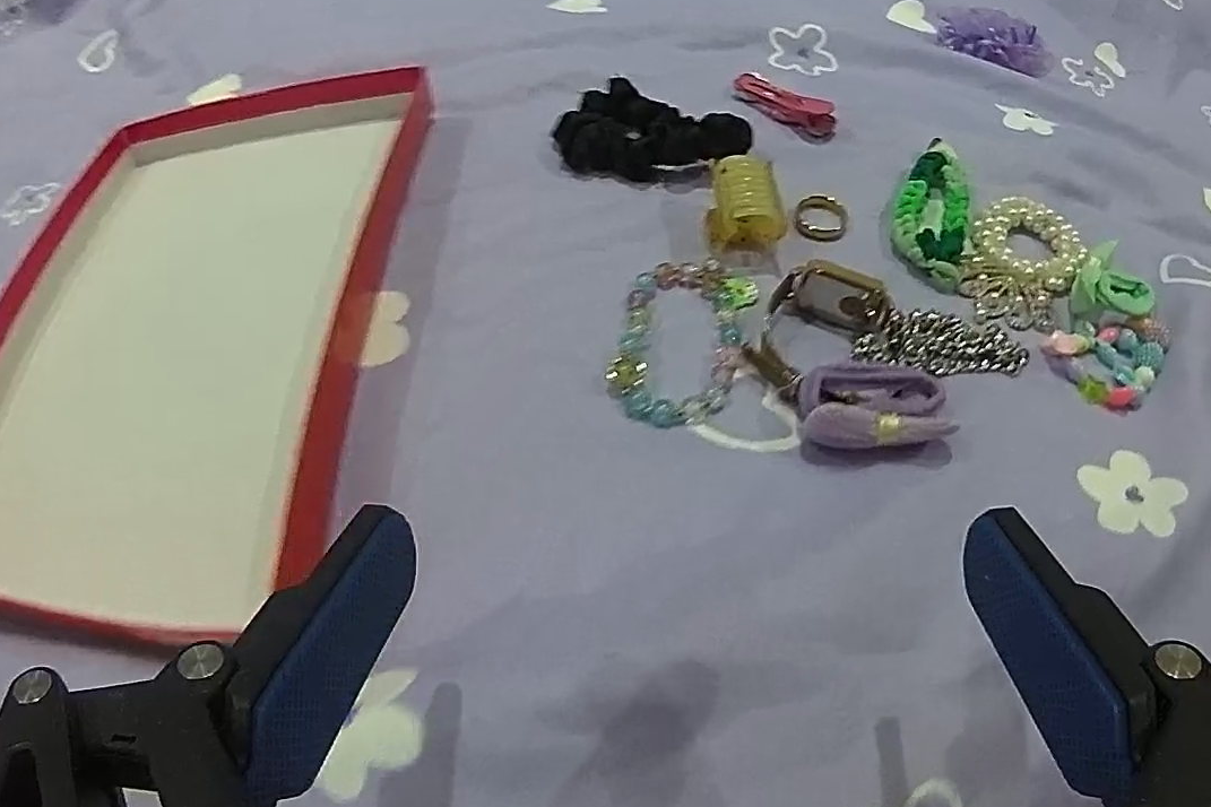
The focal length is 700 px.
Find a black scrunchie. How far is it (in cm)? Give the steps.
Location: (623, 135)
Opposite edges: (560, 119), (750, 149)
Size in the image = sqrt((750 - 560)**2 + (149 - 119)**2) = 192 px
True size ~ 8.8 cm
Distance = focal length * true size / size in the image = 700 * 8.8 / 192 = 32.1 cm
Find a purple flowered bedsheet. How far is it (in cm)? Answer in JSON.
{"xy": [686, 752], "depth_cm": 13.7}
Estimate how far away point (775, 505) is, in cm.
19.9
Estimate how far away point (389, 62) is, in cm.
36.3
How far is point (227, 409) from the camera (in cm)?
21.2
